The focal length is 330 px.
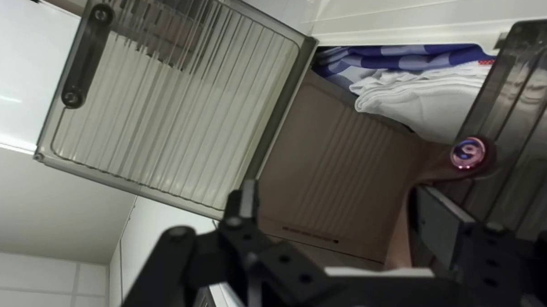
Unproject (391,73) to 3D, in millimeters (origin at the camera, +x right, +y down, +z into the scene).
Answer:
(92, -62, 258)

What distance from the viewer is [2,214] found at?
1899 mm

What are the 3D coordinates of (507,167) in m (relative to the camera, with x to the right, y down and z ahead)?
(0.093, 0.006, 0.133)

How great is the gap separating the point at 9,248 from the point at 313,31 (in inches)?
95.18

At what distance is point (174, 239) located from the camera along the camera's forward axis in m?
0.11

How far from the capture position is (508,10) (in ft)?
0.49

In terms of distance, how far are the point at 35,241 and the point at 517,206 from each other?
8.262ft

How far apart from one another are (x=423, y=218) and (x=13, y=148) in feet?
7.48

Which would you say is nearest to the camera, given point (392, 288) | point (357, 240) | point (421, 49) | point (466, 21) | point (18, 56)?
point (392, 288)

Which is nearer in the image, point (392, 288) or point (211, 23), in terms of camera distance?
point (392, 288)

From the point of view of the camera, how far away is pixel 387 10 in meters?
0.22

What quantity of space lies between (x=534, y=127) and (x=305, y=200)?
1.013 ft

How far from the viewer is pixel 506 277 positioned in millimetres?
88

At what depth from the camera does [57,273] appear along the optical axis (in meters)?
1.99

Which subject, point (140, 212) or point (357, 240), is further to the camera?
point (140, 212)

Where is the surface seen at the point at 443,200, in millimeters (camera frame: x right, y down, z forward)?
(71, 20, 140)

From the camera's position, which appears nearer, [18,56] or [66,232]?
[18,56]

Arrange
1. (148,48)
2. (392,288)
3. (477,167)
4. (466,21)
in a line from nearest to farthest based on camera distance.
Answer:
(392,288) < (477,167) < (466,21) < (148,48)

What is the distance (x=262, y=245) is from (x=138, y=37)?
25.7 cm

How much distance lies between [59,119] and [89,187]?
210.4 centimetres

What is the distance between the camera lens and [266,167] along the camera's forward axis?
0.39 meters

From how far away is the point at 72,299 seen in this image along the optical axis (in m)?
1.84

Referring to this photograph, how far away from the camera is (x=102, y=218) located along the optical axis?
7.268ft
